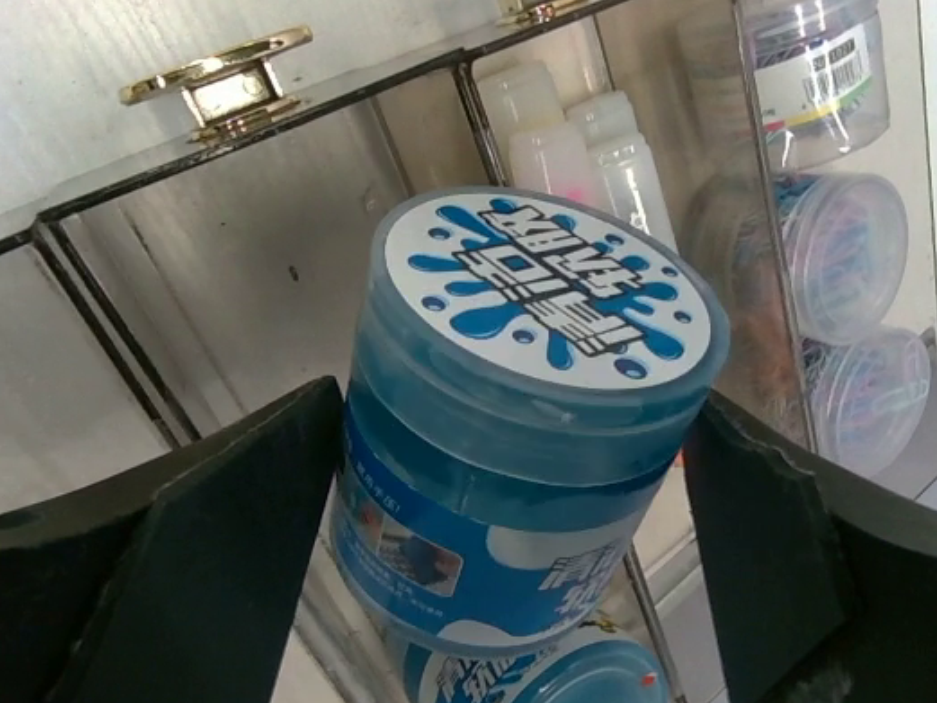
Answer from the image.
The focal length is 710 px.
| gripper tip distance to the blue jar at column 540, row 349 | 4.9cm |
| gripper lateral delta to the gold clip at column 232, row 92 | left: 5.5cm |
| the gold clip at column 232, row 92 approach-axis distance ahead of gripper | 4.1cm |
